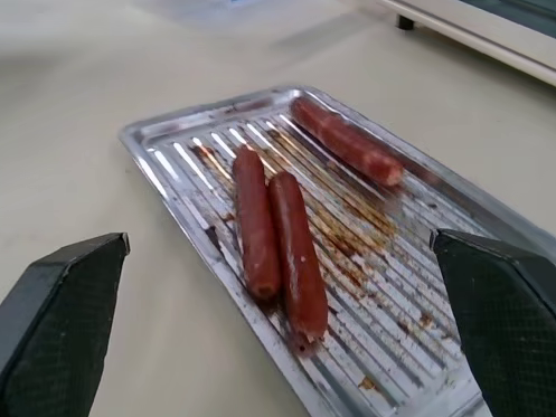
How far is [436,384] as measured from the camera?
0.164m

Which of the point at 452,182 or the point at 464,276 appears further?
the point at 452,182

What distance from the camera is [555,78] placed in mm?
326

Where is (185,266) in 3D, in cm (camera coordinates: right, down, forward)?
(-4.4, 2.8, 20.9)

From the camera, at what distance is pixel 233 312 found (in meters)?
0.190

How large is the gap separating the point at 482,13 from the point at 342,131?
0.195m

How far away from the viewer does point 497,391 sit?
7.7 cm

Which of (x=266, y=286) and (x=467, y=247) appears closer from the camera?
(x=467, y=247)

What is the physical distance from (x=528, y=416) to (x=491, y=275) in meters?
0.022

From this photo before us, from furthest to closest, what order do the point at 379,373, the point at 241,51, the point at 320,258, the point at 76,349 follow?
1. the point at 241,51
2. the point at 320,258
3. the point at 379,373
4. the point at 76,349

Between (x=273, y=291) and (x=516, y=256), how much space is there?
0.112m

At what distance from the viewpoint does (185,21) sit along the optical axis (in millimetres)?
445

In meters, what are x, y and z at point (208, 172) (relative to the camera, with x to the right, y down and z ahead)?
(-0.039, -0.020, 0.248)

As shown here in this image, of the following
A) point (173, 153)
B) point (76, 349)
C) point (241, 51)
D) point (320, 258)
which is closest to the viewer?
point (76, 349)

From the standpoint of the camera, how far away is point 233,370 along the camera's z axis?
16.9cm

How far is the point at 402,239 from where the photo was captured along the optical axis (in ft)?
0.719

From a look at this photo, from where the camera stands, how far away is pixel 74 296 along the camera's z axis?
0.233 feet

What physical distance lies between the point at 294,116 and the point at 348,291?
0.138 metres

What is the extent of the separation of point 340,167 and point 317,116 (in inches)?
1.49

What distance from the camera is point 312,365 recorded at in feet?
0.543

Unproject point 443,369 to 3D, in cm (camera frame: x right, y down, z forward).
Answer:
(6.3, 6.1, 16.9)

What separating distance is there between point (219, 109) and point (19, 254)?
0.150 m

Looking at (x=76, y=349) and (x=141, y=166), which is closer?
(x=76, y=349)
